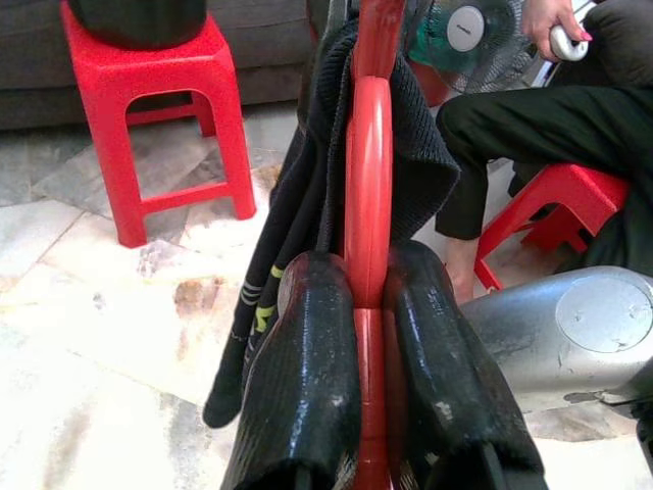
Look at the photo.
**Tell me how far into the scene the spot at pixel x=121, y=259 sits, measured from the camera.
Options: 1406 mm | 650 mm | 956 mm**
956 mm

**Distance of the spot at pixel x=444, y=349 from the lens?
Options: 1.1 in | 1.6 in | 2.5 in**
2.5 in

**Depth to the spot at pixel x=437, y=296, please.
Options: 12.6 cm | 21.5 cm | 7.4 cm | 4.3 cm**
7.4 cm

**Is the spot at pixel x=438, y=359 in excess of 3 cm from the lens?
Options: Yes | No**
Yes

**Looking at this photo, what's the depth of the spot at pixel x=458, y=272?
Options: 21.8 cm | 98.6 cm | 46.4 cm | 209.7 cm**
98.6 cm

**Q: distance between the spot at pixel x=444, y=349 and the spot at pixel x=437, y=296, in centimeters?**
1.4 cm

